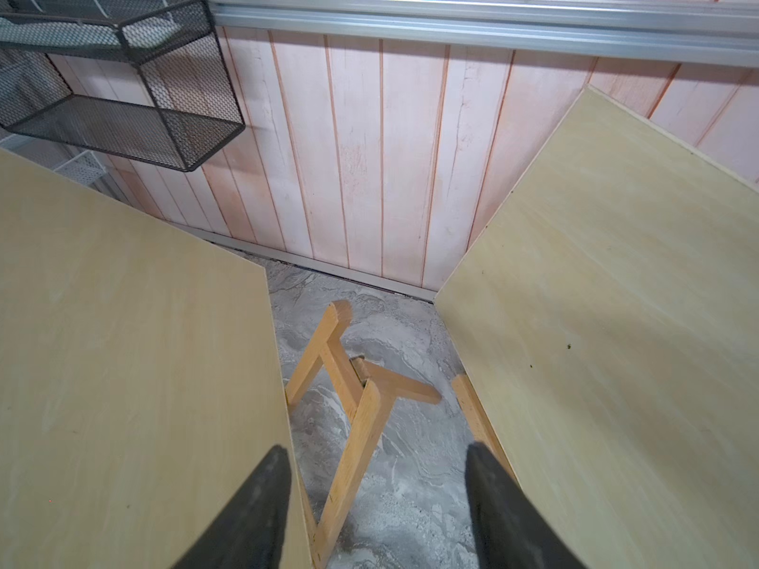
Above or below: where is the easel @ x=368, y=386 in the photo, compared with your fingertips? The easel @ x=368, y=386 appears above the fingertips in the photo.
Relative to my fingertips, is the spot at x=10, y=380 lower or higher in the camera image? In the camera image, the spot at x=10, y=380 appears higher than the fingertips.
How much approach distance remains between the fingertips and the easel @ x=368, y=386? 10 centimeters ahead.
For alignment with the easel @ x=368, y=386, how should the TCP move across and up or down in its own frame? Go 1 centimeter to the left and 7 centimeters down.
